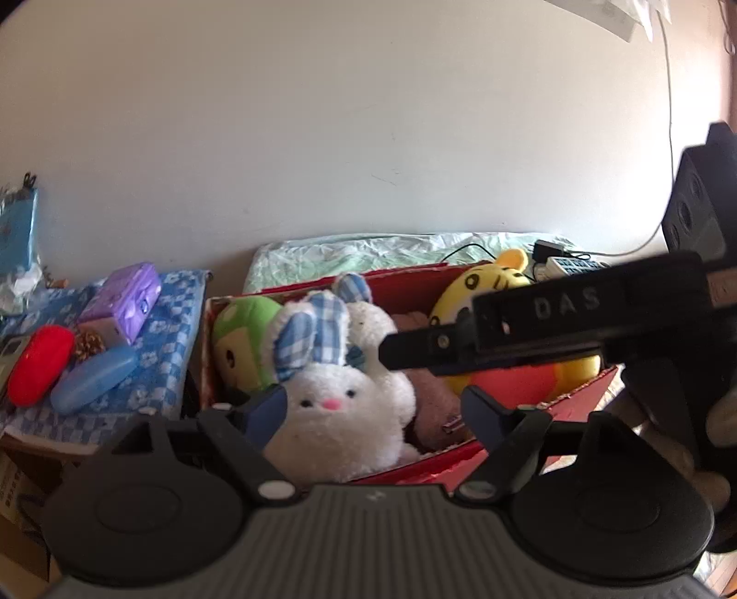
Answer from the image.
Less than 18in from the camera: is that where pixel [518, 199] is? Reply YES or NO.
NO.
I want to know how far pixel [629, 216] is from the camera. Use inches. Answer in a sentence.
In this image, the depth of pixel [629, 216] is roughly 33.0in.
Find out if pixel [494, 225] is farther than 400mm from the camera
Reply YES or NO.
YES.
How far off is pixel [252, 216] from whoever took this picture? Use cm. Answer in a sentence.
From where the picture was taken, pixel [252, 216] is about 64.1cm away.
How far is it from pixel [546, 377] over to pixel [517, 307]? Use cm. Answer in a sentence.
A straight line from pixel [546, 377] to pixel [517, 307] would be 17.3cm long.
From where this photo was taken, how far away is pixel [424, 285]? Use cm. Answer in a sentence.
In camera coordinates, pixel [424, 285] has a depth of 33.4cm.
